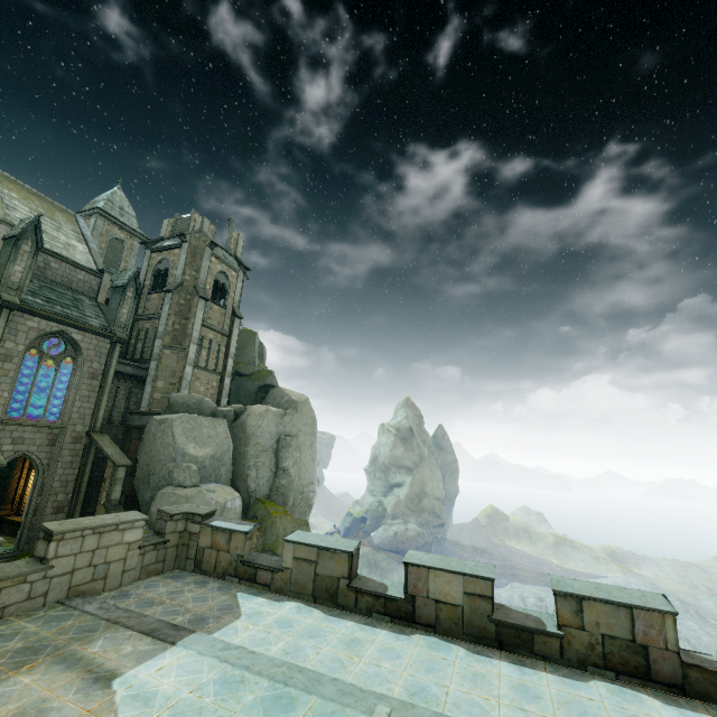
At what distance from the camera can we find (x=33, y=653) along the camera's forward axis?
22.5 feet

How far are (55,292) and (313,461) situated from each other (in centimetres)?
2155

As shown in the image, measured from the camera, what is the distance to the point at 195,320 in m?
27.2

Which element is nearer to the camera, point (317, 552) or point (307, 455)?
point (317, 552)

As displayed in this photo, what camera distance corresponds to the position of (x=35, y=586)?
855 cm

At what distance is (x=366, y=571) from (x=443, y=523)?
18172 millimetres

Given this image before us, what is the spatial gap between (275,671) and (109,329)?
77.4ft

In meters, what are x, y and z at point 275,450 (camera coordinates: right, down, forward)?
(-6.46, 7.16, 27.77)

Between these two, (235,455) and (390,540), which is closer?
(235,455)

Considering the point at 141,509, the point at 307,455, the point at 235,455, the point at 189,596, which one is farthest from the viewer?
the point at 307,455

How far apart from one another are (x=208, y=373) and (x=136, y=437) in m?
6.92

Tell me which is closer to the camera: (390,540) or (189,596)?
(189,596)

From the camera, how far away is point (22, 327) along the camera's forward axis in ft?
63.6

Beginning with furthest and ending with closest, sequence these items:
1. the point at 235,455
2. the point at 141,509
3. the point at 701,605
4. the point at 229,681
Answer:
the point at 701,605, the point at 235,455, the point at 141,509, the point at 229,681

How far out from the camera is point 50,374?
2525cm

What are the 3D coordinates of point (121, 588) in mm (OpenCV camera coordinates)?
(-6821, 6628, 10320)

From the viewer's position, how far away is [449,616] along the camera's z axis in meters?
9.02

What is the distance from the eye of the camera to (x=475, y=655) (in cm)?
816

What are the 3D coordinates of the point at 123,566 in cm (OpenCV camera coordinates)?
(-691, 612, 1055)

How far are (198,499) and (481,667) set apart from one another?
17.0 metres

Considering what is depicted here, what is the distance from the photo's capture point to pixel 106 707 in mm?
5645

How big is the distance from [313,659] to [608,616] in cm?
654

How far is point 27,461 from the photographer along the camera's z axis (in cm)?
2395
